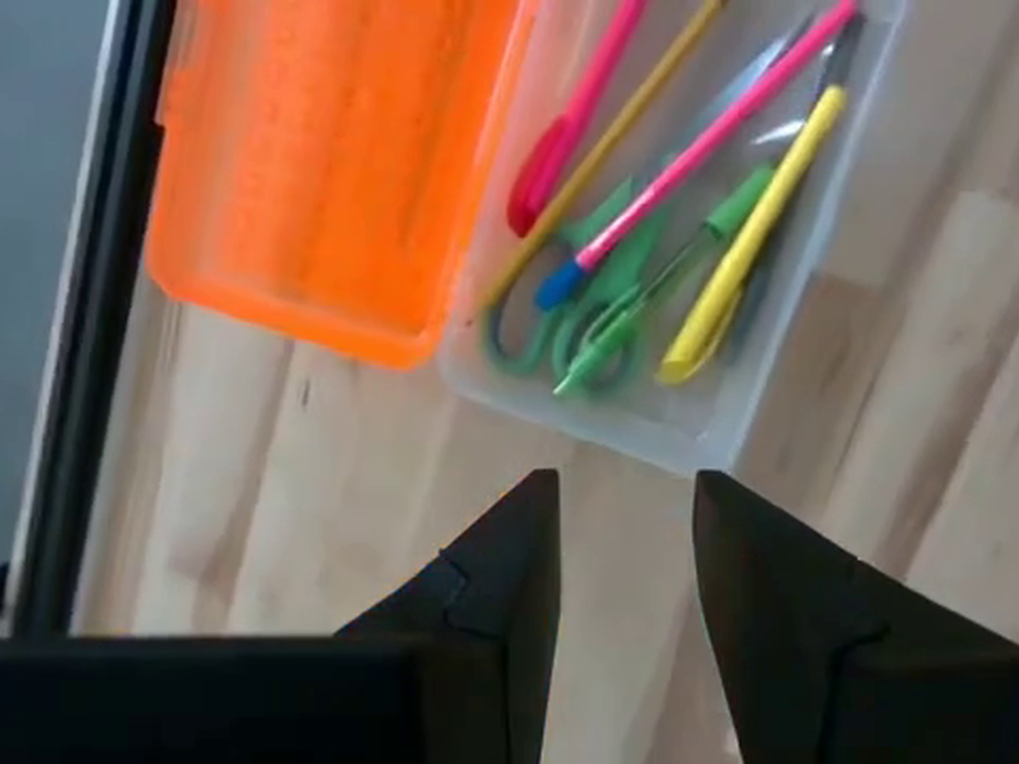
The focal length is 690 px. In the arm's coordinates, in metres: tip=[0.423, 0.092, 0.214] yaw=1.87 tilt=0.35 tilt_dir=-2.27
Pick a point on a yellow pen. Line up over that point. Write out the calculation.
Yellow pen: pixel (693, 346)
Spot straight below the gripper: (687, 407)
Gap right in the image ≈ 0.003 m
Gap up in the image ≈ 0.026 m
Image right, in the arm's axes = (cos(yaw), sin(yaw)) = (cos(1.87), sin(1.87)) = (-0.295, 0.956)
Image up, in the arm's axes = (-sin(yaw), cos(yaw)) = (-0.956, -0.295)
Move = gap right × image right + gap up × image up = 0.003 × (-0.295, 0.956) + 0.026 × (-0.956, -0.295) = (-0.026, -0.005) m
Goal = tip + move = (0.423, 0.092) + (-0.026, -0.005) = (0.397, 0.087) m
Length of the move = √((-0.026)² + (-0.005)²) = 0.026 m
Lined up already (within 0.02 m)? 0.026 ≥ 0.02, so no
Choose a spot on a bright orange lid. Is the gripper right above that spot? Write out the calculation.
Bright orange lid: pixel (336, 107)
Spot straight below the gripper: (687, 407)
Gap right in the image ≈ -0.156 m
Gap up in the image ≈ 0.136 m
Image right, in the arm's axes = (cos(yaw), sin(yaw)) = (cos(1.87), sin(1.87)) = (-0.295, 0.956)
Image up, in the arm's axes = (-sin(yaw), cos(yaw)) = (-0.956, -0.295)
Move = gap right × image right + gap up × image up = -0.156 × (-0.295, 0.956) + 0.136 × (-0.956, -0.295) = (-0.084, -0.189) m
Goal = tip + move = (0.423, 0.092) + (-0.084, -0.189) = (0.339, -0.097) m
Length of the move = √((-0.084)² + (-0.189)²) = 0.207 m
Lined up (within 0.02 m)? 0.207 ≥ 0.02, so no
